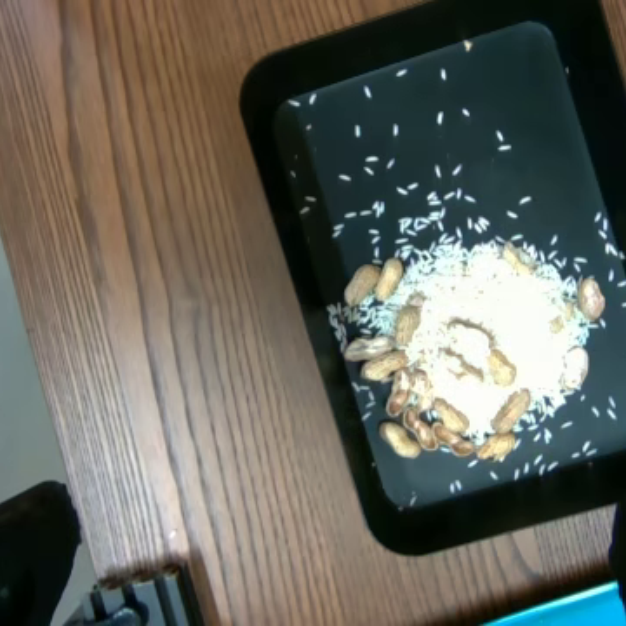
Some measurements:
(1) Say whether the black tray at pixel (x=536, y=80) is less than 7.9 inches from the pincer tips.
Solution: No.
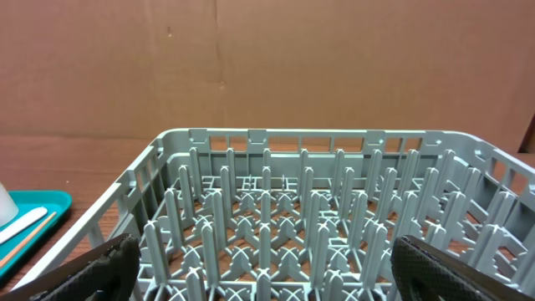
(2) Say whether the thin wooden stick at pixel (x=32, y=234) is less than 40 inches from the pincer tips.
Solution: Yes.
